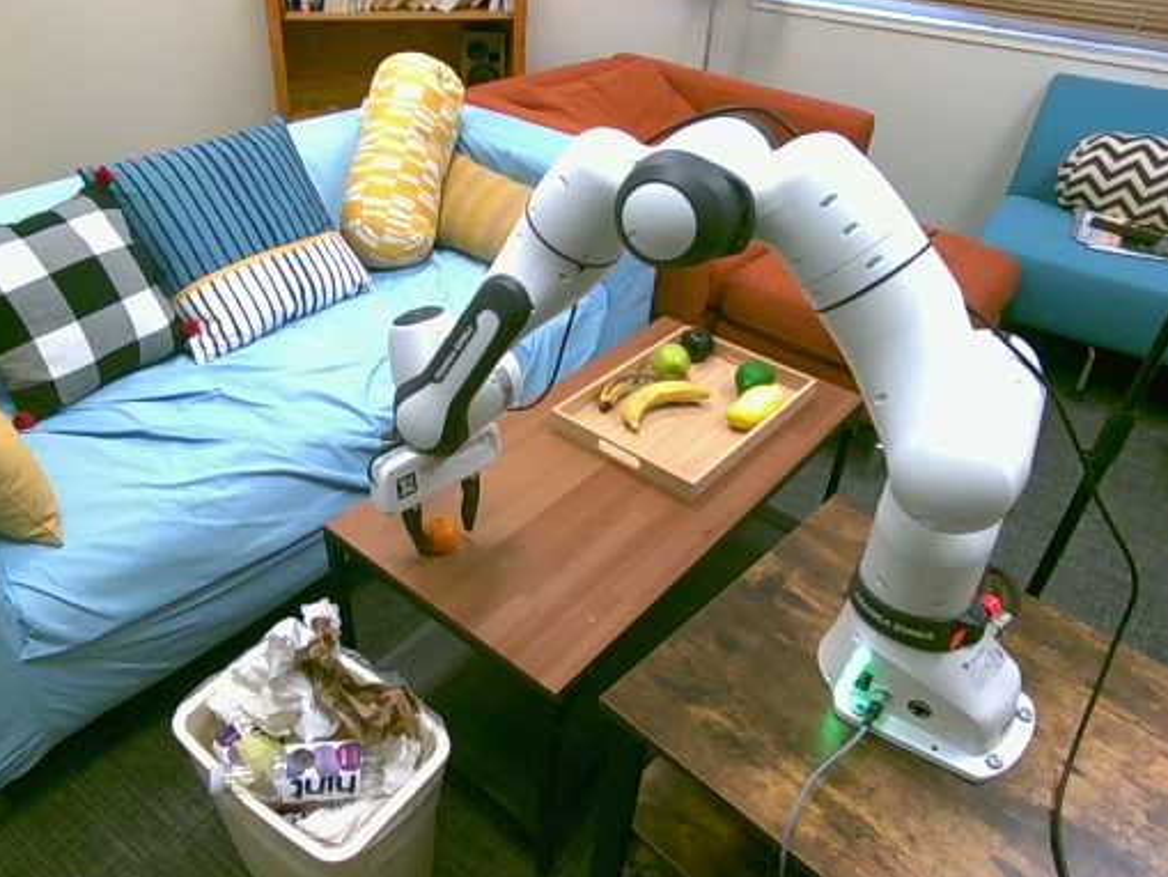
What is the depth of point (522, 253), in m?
0.943
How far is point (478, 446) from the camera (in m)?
1.263
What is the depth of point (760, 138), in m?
0.846
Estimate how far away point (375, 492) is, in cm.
119.2
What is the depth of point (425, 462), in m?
1.211
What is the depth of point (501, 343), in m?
0.961
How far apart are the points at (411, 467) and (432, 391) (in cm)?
20.1
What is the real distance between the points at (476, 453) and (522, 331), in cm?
34.0
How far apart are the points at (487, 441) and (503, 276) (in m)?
0.373
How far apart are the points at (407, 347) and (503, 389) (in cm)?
13.2
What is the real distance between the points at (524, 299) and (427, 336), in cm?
21.3
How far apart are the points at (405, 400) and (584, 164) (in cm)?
33.8
